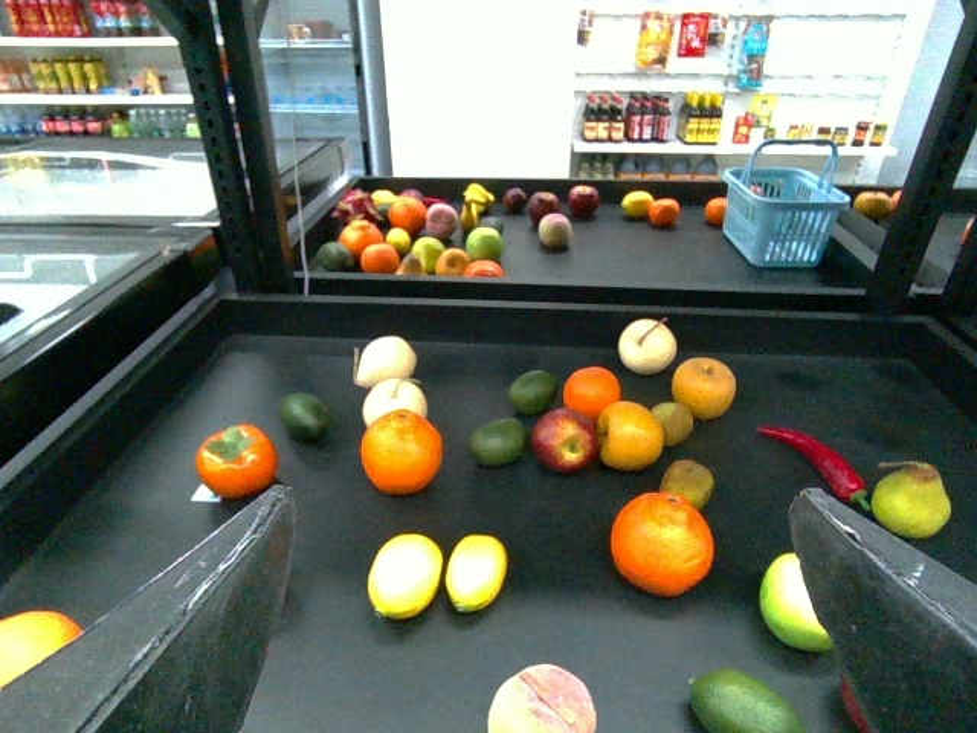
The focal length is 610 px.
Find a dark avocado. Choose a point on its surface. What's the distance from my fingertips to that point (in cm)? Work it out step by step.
Where the fingertips would meet: pixel (536, 510), depth: about 10.0 cm
Dark avocado: pixel (304, 414), depth: about 80.9 cm
Forward = object depth - fingertip depth = 80.9 - 10.0 = 70.9 cm
Right of the fingertips: about -25.3 cm
Down from the fingertips: about 3.2 cm
Distance = sqrt(forward^2 + right^2 + down^2) = sqrt(70.9^2 + (-25.3)^2 + 3.2^2) = 75.3 cm
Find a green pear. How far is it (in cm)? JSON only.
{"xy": [912, 501], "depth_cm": 66.2}
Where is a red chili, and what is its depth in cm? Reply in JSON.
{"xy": [809, 454], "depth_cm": 78.6}
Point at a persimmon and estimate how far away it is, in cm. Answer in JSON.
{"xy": [235, 461], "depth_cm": 70.0}
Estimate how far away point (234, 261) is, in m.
1.07
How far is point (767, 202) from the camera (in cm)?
135.2
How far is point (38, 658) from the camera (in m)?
0.48
